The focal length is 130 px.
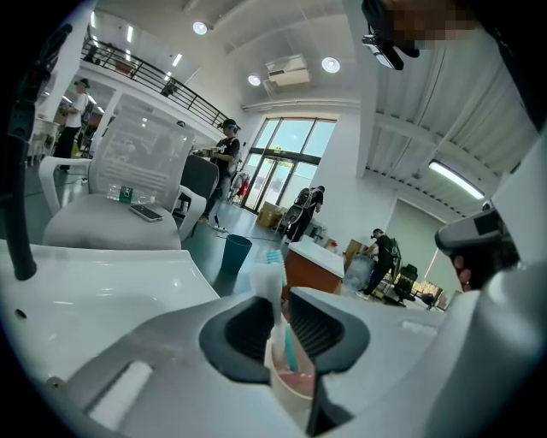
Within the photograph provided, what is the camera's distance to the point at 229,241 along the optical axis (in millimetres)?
975

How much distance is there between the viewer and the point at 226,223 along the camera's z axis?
91.48 inches

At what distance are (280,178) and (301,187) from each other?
881 millimetres

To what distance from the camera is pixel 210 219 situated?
204.0cm

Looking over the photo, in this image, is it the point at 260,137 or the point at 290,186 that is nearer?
the point at 290,186

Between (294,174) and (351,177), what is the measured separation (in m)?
1.861

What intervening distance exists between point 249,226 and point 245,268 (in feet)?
5.628

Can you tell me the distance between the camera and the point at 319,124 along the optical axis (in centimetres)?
383.0

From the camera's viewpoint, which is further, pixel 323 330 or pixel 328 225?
pixel 328 225

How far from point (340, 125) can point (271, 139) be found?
2.698 m

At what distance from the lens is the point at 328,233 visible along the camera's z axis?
3288mm

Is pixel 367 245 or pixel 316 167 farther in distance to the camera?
pixel 316 167

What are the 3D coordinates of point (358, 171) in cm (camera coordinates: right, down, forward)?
(198.9, -127.0, 276.1)

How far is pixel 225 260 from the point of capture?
3.326ft

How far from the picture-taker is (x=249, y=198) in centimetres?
496.4

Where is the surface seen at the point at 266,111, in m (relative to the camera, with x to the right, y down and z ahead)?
(-0.498, -4.868, 4.611)

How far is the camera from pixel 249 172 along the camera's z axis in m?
5.018

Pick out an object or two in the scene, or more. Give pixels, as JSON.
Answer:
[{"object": "toothbrush", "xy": [272, 278]}, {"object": "cup", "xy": [295, 389]}]
